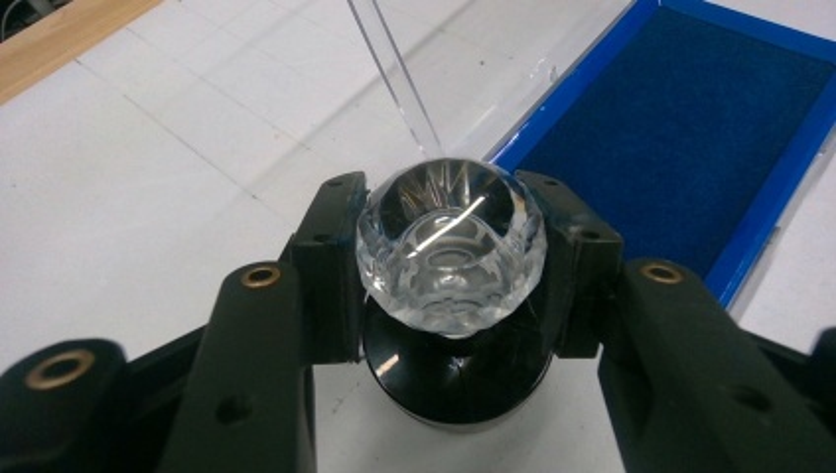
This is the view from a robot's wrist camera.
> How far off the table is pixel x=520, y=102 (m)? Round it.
0.00 meters
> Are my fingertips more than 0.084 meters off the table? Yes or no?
no
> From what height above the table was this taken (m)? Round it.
0.13 meters
